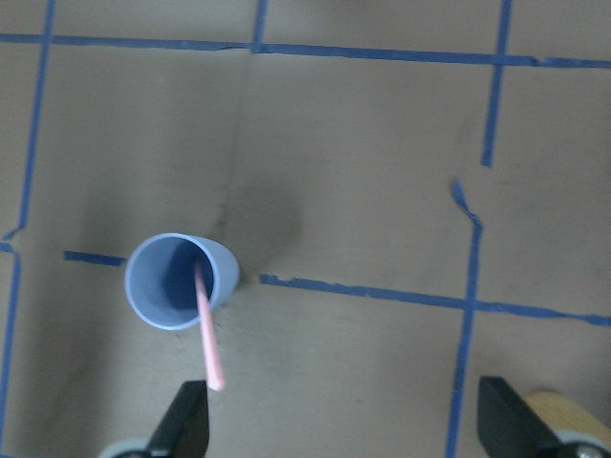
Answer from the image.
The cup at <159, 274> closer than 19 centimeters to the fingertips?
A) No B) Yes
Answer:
A
